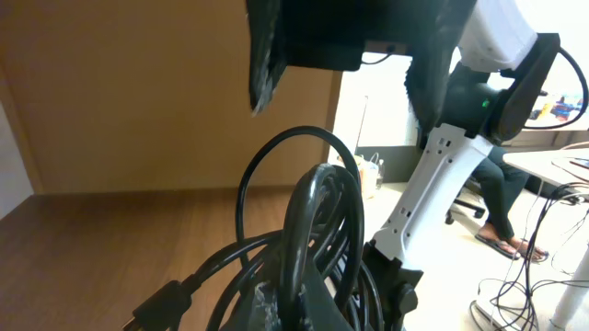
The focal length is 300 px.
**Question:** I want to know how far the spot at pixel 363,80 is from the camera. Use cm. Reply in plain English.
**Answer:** The spot at pixel 363,80 lies at roughly 252.4 cm from the camera.

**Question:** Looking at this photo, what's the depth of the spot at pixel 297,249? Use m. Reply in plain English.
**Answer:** The estimated depth of the spot at pixel 297,249 from the camera is 0.081 m.

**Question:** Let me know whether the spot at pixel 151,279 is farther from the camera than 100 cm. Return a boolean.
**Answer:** False

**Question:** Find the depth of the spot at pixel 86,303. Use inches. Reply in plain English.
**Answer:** From where the picture was taken, the spot at pixel 86,303 is about 20.1 in away.

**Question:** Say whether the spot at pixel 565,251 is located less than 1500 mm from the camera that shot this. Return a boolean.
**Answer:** False

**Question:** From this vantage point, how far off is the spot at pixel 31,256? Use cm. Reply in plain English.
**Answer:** The spot at pixel 31,256 appears at a camera distance of 60.5 cm.

